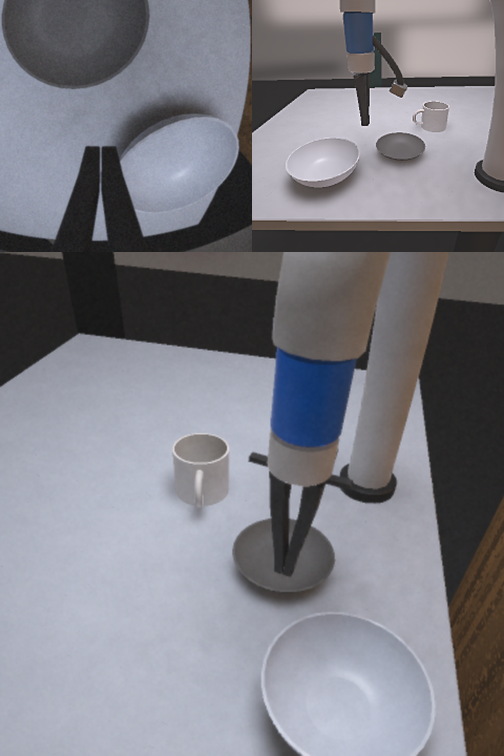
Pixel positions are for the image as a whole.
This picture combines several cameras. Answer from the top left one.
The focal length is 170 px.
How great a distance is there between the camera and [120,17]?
5.25 inches

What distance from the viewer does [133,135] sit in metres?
0.211

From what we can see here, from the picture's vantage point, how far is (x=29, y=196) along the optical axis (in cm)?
26.8

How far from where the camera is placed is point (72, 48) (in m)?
0.145

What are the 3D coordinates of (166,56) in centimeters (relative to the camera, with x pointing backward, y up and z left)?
(-16.4, 7.0, -4.4)

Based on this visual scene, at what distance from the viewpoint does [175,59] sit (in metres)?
0.167

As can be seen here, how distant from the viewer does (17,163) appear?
0.221 metres

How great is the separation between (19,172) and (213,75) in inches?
12.21

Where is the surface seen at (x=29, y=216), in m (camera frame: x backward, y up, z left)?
(-0.313, -0.215, 0.209)

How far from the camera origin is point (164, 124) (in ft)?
0.493

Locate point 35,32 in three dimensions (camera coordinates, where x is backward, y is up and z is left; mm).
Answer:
(-129, 88, 83)

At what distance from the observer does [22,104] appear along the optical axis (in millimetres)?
172

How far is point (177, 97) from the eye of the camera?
0.191 meters
